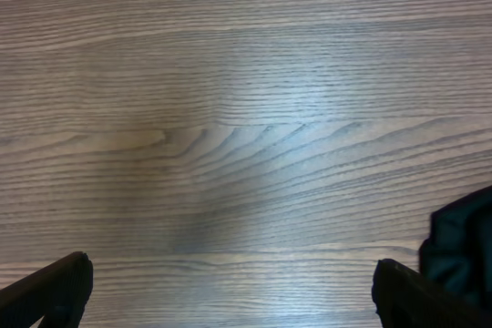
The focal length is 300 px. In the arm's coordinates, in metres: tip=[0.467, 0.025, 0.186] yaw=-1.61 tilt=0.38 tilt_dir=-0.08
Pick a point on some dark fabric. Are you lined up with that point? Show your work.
Dark fabric: at (473, 249)
Going straight down, the gripper lands at: (229, 184)
Gap right in the picture ≈ 0.243 m
Gap up in the picture ≈ -0.061 m
Picture right, in the arm's axes = (cos(yaw), sin(yaw)) = (cos(-1.61), sin(-1.61)) = (-0.039, -0.999)
Picture up, in the arm's axes = (-sin(yaw), cos(yaw)) = (0.999, -0.039)
Move = gap right * picture right + gap up * picture up = 0.243 * (-0.039, -0.999) + (-0.061) * (0.999, -0.039) = (-0.070, -0.240) m
Target = tip + move = (0.467, 0.025) + (-0.070, -0.240) = (0.397, -0.215) m
Length of the move = sqrt((-0.070)^2 + (-0.240)^2) = 0.250 m
Lined up (within 0.02 m)? 0.250 >= 0.02, so no
